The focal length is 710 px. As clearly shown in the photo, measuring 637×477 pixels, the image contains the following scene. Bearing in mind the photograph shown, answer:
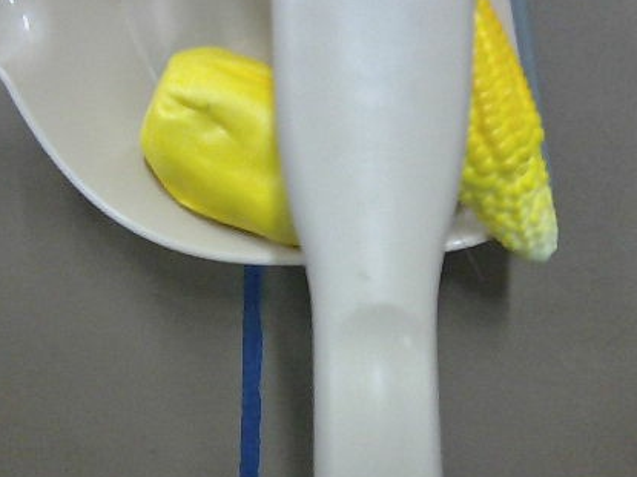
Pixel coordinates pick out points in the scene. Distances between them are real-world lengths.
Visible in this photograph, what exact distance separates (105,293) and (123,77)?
0.107m

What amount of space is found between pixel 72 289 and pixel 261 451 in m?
0.119

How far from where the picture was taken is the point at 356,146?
5.82 inches

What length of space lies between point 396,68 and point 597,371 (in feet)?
0.601

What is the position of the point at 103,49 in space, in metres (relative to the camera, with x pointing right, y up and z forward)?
(-0.087, 0.077, 0.286)

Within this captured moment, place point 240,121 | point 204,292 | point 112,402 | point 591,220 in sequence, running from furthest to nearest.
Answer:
point 112,402 > point 204,292 > point 591,220 > point 240,121

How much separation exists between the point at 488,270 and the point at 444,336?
3.4 cm

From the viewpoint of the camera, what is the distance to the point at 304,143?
0.497 feet

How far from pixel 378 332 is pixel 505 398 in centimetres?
16.7

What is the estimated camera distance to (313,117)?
151 millimetres

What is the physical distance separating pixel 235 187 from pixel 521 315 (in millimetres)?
125

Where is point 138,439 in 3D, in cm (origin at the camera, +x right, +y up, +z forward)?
(-8.8, -9.8, 34.7)

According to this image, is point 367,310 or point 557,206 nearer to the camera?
point 367,310

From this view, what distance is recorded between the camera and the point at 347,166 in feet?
0.486

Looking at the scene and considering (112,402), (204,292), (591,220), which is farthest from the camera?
(112,402)

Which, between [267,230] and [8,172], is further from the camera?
[8,172]

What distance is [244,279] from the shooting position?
31.6 cm

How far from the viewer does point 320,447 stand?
144mm

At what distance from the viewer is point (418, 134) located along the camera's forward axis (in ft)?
0.487

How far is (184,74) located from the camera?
250 millimetres

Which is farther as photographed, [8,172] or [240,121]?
[8,172]

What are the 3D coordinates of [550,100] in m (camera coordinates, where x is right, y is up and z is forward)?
(0.087, 0.052, 0.266)

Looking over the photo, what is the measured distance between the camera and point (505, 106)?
0.214m
